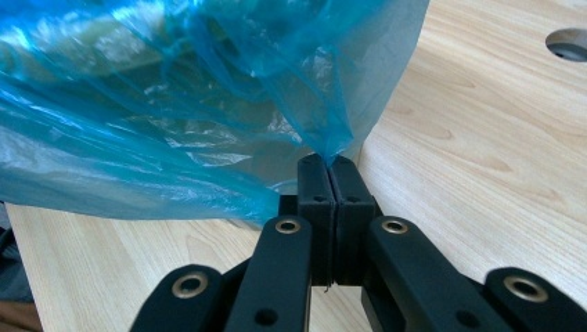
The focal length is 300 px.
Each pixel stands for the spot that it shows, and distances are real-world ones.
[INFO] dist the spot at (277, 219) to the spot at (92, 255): 26 centimetres.
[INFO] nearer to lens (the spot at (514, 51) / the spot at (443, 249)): The spot at (443, 249).
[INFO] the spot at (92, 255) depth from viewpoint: 26 centimetres.
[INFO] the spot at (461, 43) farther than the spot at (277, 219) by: 24 centimetres.
